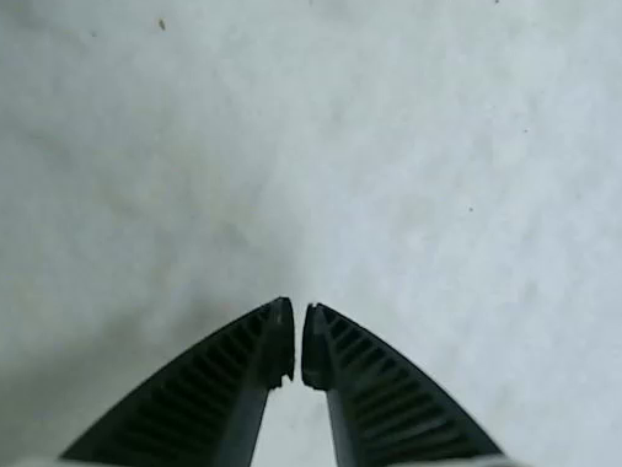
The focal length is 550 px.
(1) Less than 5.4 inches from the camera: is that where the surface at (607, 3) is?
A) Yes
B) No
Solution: B
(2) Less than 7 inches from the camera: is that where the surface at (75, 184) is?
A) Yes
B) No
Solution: A
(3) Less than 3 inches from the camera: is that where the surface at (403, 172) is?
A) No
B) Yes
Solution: A
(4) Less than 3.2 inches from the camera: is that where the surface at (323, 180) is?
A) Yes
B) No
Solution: B
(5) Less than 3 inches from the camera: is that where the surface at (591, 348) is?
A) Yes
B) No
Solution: B
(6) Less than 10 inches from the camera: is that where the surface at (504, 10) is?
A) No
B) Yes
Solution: B
